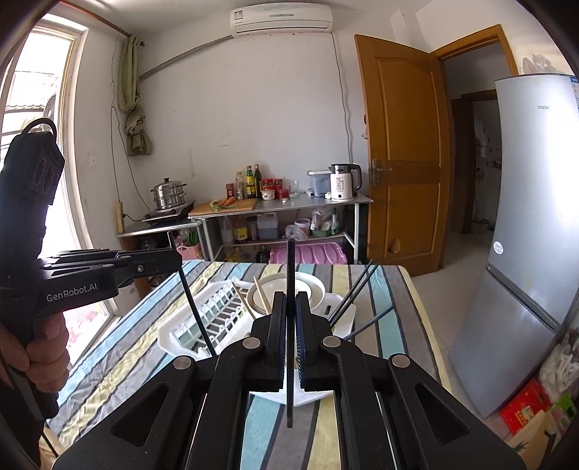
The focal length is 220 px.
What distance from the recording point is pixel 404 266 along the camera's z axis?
169.5cm

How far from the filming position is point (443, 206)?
150.4 centimetres

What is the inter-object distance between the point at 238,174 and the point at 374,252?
1234 mm

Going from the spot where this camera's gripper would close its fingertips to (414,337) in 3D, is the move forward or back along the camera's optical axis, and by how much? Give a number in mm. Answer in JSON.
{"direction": "forward", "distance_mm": 234}

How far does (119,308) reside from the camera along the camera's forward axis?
4.154ft

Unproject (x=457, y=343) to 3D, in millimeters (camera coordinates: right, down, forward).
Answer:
(891, 528, 826)

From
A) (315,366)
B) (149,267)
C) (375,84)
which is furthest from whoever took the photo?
(375,84)

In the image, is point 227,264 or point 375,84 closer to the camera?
point 227,264

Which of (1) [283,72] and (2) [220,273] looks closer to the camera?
(2) [220,273]

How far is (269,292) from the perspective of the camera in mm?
464

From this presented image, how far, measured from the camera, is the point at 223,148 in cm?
163.8

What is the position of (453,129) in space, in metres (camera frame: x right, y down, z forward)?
(1.377, -0.942, 1.291)

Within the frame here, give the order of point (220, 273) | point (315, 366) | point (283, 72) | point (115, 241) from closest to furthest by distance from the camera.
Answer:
point (315, 366) → point (220, 273) → point (115, 241) → point (283, 72)

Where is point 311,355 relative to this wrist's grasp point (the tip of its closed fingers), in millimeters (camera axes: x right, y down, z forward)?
(7, 5, -55)

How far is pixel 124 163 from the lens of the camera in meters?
1.362

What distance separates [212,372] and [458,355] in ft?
4.239

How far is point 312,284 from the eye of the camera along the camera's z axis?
1.497 ft

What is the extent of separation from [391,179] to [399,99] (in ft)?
2.016

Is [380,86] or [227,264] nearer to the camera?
[227,264]

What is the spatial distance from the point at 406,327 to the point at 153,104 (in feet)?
7.377

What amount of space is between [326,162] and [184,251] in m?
1.279

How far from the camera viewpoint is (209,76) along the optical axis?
1389mm

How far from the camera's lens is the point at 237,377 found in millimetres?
61

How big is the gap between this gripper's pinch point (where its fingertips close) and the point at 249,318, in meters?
0.377

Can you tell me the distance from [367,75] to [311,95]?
0.522m

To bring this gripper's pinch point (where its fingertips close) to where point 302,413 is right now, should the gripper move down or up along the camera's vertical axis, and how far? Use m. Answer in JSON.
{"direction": "down", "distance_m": 0.216}

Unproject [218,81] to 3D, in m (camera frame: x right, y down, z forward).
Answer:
(-0.569, -1.329, 1.420)
